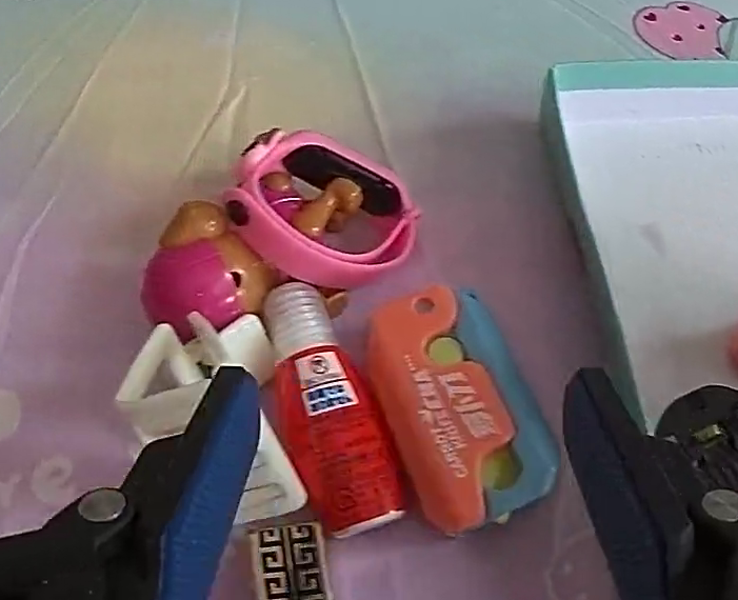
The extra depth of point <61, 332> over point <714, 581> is 5 inches.
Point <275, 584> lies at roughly 6 inches from the camera.
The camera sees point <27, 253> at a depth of 9 inches.
